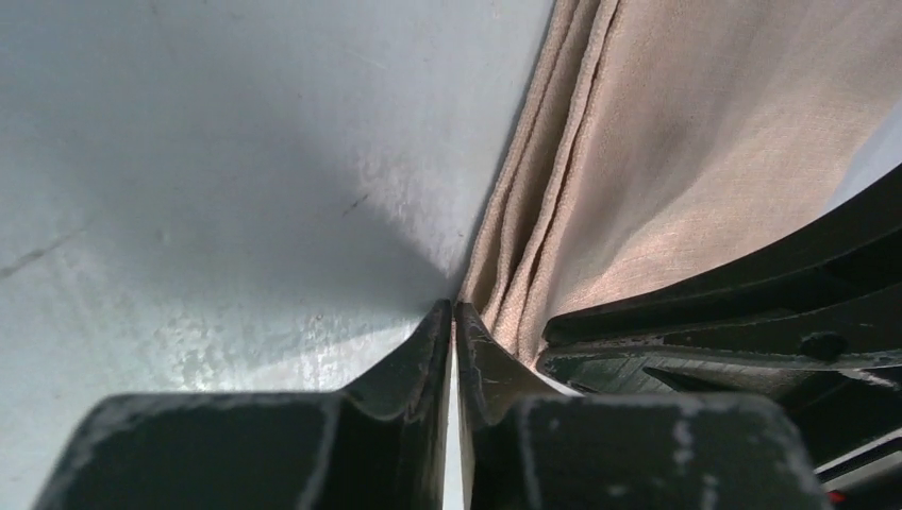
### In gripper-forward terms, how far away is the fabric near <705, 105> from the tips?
About 6.5 cm

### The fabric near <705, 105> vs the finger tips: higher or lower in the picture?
Higher

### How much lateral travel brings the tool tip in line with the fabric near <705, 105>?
Right by 9.3 cm

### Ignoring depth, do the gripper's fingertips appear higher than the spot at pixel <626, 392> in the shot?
Yes

